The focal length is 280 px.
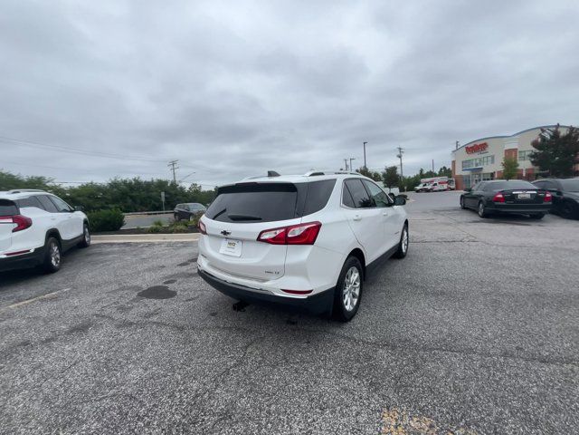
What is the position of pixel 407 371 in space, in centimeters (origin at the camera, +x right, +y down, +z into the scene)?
(101, 131, 238)

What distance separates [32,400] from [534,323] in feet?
15.8

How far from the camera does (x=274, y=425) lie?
1906mm

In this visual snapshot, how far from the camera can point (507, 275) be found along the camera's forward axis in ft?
14.9

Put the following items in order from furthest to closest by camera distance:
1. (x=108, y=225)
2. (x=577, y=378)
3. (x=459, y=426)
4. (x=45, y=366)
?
(x=108, y=225) > (x=45, y=366) > (x=577, y=378) > (x=459, y=426)

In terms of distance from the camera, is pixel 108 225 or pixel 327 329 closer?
pixel 327 329

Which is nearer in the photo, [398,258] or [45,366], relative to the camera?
[45,366]

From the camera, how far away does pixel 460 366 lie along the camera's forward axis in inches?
94.6

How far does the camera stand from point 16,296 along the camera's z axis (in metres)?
4.55

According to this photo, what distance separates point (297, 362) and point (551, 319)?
2.93 m

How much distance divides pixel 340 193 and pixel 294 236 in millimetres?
985

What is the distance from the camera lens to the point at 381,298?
3861mm

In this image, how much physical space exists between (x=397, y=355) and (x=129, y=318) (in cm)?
320

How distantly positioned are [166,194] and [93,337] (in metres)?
44.8

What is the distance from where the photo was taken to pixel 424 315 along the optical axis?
3316mm

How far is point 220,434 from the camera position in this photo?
72.7 inches

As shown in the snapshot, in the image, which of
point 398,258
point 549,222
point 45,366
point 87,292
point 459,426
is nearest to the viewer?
point 459,426

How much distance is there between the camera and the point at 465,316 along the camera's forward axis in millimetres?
3252

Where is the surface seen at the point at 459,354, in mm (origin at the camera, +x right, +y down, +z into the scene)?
(1560, 1260, 2559)

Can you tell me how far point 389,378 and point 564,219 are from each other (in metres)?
11.7

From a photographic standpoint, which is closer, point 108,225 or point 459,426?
point 459,426

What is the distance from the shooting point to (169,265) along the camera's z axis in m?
5.99

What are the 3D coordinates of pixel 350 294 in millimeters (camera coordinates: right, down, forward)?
(721, 913, 3283)
